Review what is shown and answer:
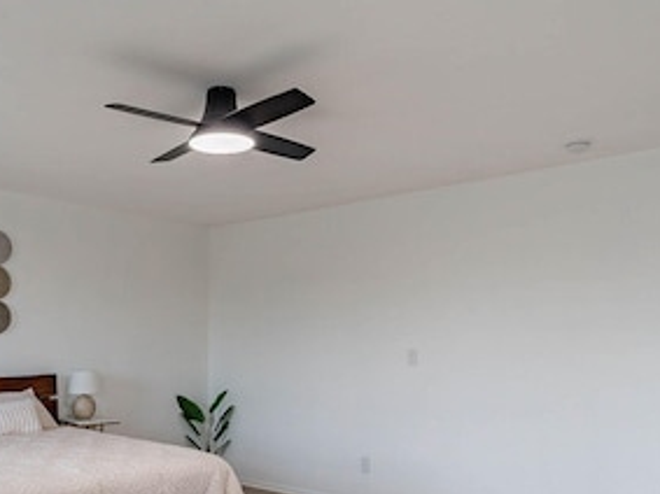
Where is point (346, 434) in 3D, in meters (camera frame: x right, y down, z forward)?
(0.13, 1.65, 5.70)

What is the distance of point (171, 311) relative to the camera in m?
6.58

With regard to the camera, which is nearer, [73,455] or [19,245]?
[73,455]

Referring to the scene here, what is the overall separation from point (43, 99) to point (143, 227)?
3.13m

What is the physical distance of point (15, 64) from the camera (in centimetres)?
293

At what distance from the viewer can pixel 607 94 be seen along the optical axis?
11.5 feet

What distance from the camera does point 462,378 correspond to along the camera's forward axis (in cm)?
508

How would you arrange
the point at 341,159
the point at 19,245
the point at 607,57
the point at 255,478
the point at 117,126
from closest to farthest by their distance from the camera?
the point at 607,57 → the point at 117,126 → the point at 341,159 → the point at 19,245 → the point at 255,478

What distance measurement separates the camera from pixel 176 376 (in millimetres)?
6521

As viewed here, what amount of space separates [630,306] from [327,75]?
257cm

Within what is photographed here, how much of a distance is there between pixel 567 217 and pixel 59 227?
4.04 meters

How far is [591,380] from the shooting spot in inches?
178

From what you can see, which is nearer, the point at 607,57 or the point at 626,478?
the point at 607,57

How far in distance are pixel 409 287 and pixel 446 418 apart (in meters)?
1.08

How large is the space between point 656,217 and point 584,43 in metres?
1.88

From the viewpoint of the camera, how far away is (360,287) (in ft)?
19.0

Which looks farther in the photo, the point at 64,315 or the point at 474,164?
the point at 64,315

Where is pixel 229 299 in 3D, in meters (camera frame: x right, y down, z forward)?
(-1.05, 0.56, 6.79)

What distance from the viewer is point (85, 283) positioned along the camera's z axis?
5.81 m

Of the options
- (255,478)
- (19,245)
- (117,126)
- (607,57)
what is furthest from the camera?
(255,478)

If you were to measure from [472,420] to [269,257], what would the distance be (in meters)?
2.53

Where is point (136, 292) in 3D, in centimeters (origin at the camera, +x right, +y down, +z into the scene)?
(-187, 45, 625)

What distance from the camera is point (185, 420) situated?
652 cm
